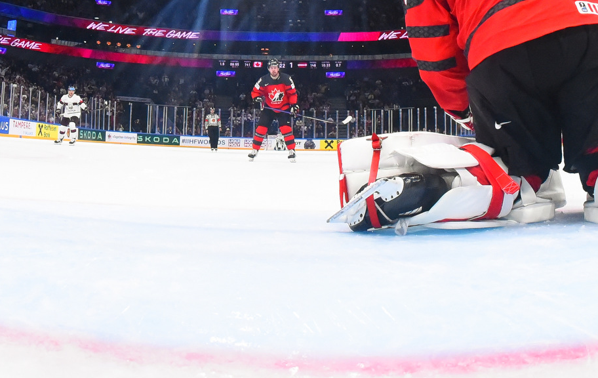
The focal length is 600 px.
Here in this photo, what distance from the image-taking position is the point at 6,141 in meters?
11.4

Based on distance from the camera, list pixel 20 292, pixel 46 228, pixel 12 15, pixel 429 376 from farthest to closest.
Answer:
pixel 12 15
pixel 46 228
pixel 20 292
pixel 429 376

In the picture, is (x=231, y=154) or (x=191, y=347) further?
(x=231, y=154)

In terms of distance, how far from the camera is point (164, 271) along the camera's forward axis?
1302 millimetres

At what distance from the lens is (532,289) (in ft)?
3.78

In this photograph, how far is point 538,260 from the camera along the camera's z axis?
1444 millimetres

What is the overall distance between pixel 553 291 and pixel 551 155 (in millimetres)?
1158

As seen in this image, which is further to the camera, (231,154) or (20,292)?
(231,154)

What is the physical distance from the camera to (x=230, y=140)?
69.3 feet

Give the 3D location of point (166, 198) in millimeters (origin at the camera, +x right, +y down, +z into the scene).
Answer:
(-684, 32, 3176)

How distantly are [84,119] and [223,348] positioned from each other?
22476mm

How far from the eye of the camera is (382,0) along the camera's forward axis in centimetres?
2727

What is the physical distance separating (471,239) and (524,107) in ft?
1.68

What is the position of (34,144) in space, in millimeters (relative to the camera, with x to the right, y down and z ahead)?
(-4997, -904, 11520)

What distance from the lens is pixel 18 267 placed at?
4.20 feet

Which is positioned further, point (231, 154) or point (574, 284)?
point (231, 154)

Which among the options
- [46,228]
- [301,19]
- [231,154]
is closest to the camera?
[46,228]

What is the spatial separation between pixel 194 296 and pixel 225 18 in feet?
93.7

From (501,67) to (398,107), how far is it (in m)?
24.7

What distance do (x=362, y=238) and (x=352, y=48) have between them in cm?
2701

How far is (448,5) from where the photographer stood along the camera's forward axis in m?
2.17

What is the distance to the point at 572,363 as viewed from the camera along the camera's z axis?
0.77 meters

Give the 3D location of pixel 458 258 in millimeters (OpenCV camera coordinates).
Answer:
(392, 163, 1508)
